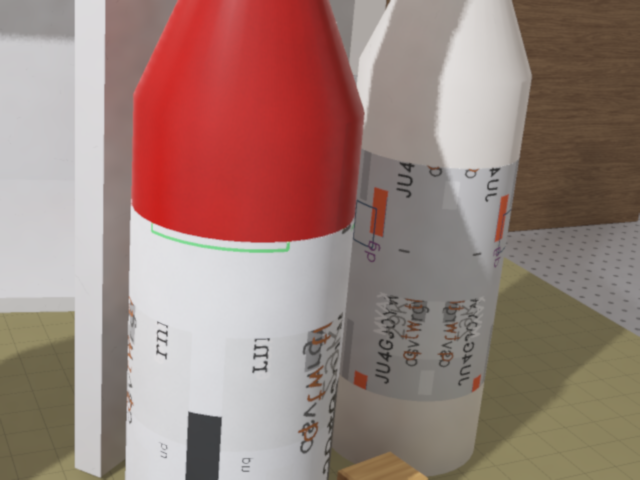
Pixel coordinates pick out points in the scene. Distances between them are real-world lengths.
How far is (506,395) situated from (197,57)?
12.59 inches

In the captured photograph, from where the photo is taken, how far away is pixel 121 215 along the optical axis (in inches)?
15.67

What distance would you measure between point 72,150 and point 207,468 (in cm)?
54.3

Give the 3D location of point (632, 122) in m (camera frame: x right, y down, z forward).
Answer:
(1.019, -0.383, 3.152)

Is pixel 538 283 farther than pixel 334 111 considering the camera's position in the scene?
Yes

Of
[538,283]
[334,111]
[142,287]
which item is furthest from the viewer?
[538,283]

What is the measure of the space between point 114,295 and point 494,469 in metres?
0.200

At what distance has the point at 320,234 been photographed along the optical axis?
0.305 metres

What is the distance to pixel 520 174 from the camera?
3.023 m

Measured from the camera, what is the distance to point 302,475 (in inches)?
13.21

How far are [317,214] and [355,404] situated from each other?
17.3 cm

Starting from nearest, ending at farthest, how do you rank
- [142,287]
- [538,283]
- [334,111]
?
[334,111]
[142,287]
[538,283]

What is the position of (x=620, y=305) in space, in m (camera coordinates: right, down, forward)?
(0.798, 0.174, 2.567)

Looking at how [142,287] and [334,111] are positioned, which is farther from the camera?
[142,287]

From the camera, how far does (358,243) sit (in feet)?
1.419

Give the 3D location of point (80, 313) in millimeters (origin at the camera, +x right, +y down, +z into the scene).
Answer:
(-101, 31, 406)

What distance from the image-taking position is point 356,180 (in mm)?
320

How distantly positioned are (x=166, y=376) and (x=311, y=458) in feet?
0.198

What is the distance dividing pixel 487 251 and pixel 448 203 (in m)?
0.033

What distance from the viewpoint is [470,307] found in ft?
1.413

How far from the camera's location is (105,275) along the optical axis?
397mm

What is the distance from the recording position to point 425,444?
0.448 m
